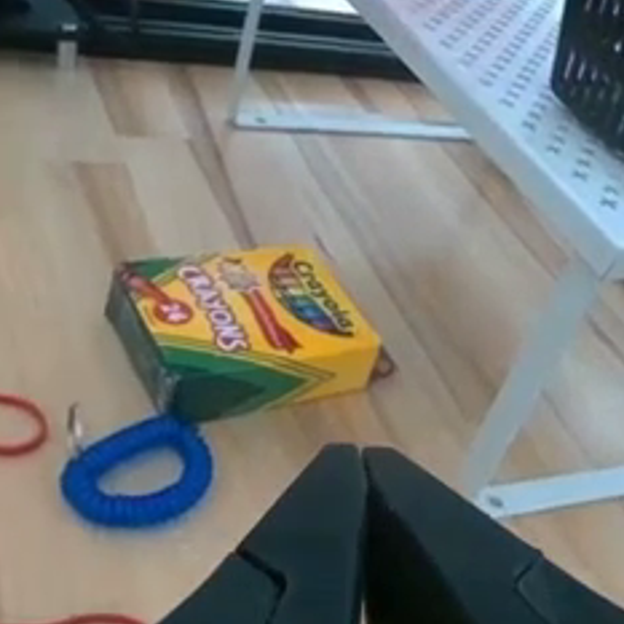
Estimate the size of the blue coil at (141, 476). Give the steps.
Real size ≈ 5.4 cm
Edges: (76, 509), (206, 445)
Apparent size = √((206 − 76)² + (509 − 445)²) = 145 px
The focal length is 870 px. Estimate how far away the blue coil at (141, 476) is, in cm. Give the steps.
Distance = focal length × real size / apparent size = 870 × 5.4 / 145 = 32.4 cm
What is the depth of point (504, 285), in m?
0.483
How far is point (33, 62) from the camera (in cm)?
54.3
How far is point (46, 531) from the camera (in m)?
0.294
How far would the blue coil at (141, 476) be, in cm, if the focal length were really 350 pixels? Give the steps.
Distance = focal length × real size / apparent size = 350 × 5.4 / 145 = 13.0 cm
